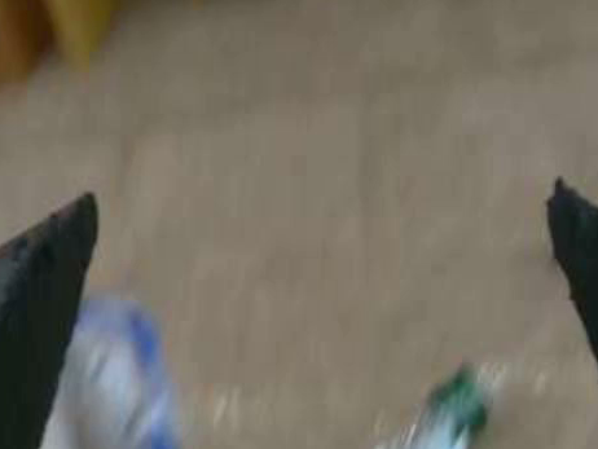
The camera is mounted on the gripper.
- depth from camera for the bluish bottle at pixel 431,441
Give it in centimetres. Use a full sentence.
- The range from the camera to the bluish bottle at pixel 431,441 is 72.9cm.
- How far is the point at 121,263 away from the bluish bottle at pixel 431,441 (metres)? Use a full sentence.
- A straight line from the point at 121,263 to the bluish bottle at pixel 431,441 would be 0.644m long.
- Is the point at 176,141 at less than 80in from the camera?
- Yes
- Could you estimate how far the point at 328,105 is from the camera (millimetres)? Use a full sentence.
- From where the picture was taken, the point at 328,105 is about 1331mm away.
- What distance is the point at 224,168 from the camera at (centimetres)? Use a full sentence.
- Looking through the camera, the point at 224,168 is about 126.5cm away.
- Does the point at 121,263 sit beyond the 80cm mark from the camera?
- Yes
